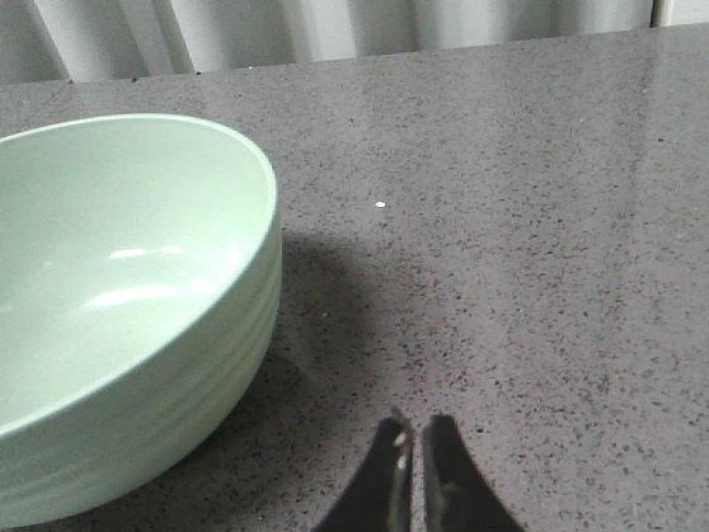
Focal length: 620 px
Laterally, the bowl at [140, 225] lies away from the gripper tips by 14 centimetres left.
